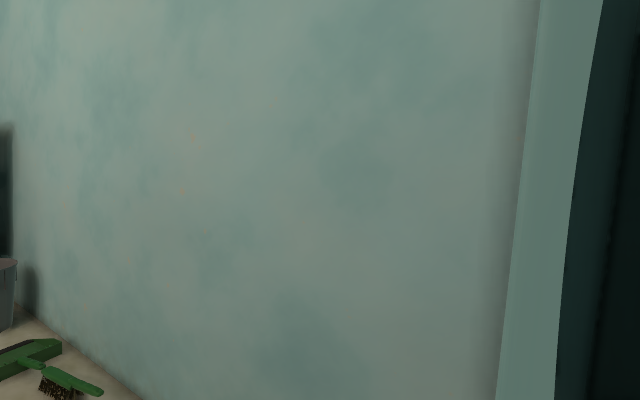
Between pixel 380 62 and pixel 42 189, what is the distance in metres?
1.503

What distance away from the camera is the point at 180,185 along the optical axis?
0.833 meters

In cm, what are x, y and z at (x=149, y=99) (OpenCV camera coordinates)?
(-47.9, -28.2, 89.2)

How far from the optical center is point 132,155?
0.950m

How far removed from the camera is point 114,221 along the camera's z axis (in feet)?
3.354

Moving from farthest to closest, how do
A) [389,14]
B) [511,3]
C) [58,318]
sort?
[58,318], [389,14], [511,3]

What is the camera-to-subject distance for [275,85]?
0.653m

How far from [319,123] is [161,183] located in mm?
527

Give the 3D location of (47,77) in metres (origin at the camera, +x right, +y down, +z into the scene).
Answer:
(-1.078, -0.484, 1.255)

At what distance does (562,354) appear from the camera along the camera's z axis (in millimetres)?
418

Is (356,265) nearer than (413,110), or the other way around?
(413,110)

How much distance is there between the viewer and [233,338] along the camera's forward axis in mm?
749

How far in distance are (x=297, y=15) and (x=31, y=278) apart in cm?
166.6

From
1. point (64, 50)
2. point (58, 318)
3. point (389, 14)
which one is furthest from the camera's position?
point (58, 318)

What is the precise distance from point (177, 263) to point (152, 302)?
18.0 centimetres

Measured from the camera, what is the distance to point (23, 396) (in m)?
0.961

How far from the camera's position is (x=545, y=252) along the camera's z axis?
0.080ft

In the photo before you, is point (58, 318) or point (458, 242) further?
point (58, 318)

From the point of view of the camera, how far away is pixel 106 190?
1.042 metres

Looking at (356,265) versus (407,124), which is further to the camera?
(356,265)

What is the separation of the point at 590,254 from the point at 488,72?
274 mm

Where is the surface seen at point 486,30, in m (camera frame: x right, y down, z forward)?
(0.235, -0.240, 0.449)

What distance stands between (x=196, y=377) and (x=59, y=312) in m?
0.862
